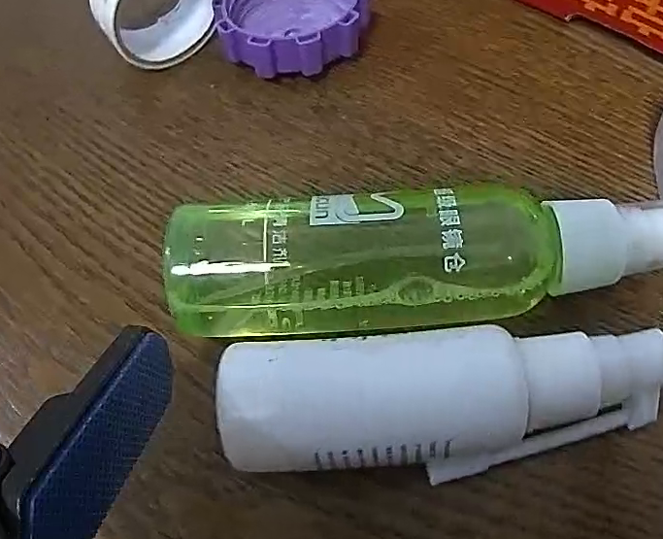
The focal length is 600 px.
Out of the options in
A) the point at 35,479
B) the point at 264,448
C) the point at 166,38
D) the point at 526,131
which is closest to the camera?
the point at 35,479

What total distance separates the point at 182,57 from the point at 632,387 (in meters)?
0.177

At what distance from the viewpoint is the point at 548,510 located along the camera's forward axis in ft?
0.398

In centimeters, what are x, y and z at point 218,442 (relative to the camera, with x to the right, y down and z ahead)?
(-2.7, 4.1, 13.7)

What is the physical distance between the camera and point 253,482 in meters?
0.132

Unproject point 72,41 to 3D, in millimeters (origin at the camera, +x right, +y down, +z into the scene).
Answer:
(-109, -87, 216)

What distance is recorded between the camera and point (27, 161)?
7.31 inches

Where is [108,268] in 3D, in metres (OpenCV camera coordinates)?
(-0.064, 0.002, 0.163)

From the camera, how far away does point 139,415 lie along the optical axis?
104mm

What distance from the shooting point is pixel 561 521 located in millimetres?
120

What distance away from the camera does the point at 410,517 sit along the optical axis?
0.125m

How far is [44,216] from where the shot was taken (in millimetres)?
174

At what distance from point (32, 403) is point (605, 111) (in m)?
0.193

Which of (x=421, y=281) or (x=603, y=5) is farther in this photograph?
(x=603, y=5)

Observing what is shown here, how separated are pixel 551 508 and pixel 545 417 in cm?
2.5

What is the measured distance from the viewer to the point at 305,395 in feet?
0.373

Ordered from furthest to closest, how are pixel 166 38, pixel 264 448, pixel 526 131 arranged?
pixel 166 38
pixel 526 131
pixel 264 448

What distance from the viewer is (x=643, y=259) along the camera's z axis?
5.08 inches

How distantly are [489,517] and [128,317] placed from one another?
10.2cm

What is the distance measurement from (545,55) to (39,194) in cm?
17.9

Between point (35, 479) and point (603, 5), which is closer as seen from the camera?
point (35, 479)

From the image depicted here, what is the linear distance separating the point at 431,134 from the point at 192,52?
92mm

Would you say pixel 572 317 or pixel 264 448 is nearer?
pixel 264 448
